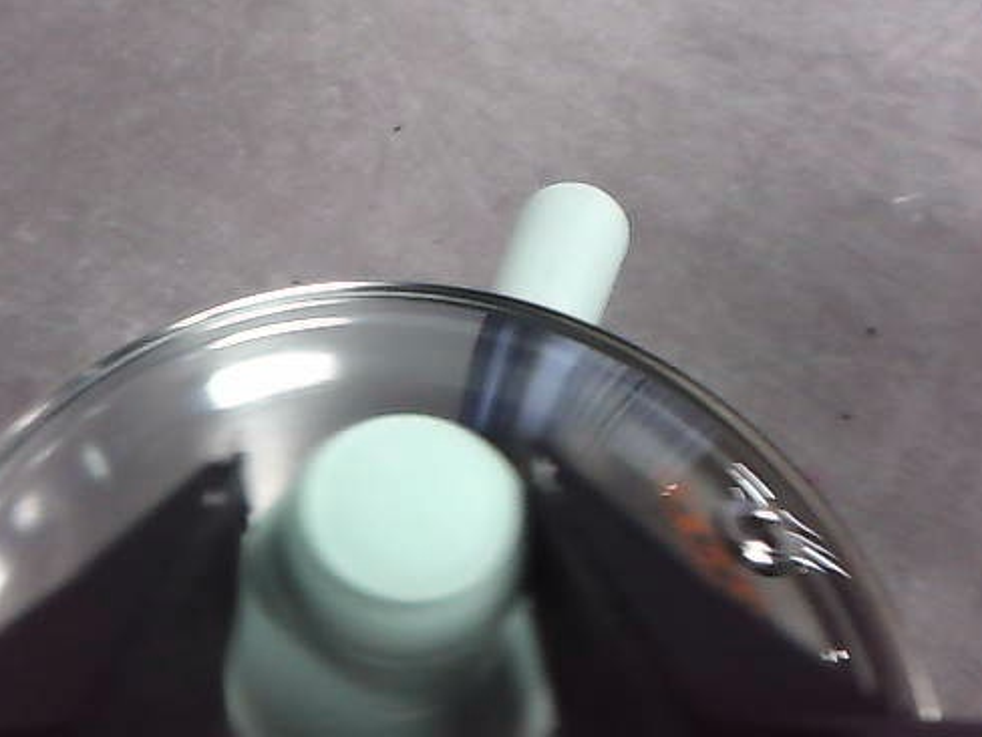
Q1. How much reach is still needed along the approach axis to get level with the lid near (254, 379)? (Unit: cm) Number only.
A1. 4.4

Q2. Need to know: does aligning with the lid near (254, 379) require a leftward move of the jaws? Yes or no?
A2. yes

